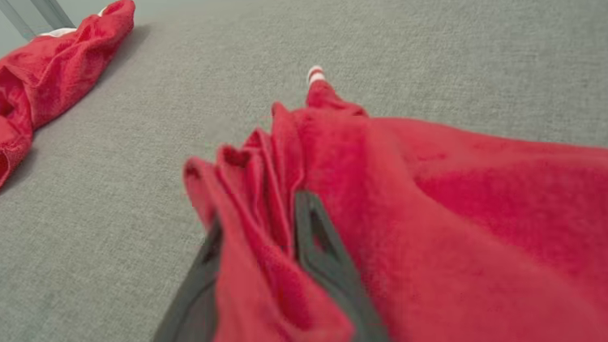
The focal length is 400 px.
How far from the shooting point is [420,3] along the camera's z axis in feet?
0.92

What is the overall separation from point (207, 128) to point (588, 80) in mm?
193

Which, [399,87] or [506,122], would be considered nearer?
[506,122]

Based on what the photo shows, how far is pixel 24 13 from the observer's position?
96.7cm

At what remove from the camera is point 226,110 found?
0.835 feet

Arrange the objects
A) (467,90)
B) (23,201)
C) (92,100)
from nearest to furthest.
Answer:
(467,90) → (23,201) → (92,100)

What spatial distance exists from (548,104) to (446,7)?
0.370ft

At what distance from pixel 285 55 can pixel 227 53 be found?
0.06 metres

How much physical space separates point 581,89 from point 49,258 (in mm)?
282

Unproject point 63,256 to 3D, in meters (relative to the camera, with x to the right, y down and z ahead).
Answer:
(-0.137, 0.049, 0.215)

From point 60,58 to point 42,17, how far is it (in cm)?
89.2

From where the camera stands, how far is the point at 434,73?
0.22 meters

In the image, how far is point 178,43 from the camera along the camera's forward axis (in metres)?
0.36

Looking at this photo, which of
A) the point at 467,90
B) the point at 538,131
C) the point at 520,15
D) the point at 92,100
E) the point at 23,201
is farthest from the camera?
the point at 92,100

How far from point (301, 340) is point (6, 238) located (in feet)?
0.88

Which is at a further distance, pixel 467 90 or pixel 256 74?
pixel 256 74

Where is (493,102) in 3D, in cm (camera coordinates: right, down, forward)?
(8.5, -3.1, 19.2)

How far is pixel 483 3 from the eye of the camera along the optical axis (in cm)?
25.6

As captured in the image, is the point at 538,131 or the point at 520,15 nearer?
the point at 538,131

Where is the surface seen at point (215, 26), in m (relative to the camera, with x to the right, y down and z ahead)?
(-0.082, -0.135, 0.369)

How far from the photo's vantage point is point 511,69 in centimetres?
20.3

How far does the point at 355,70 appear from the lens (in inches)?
9.45

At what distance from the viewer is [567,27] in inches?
8.45
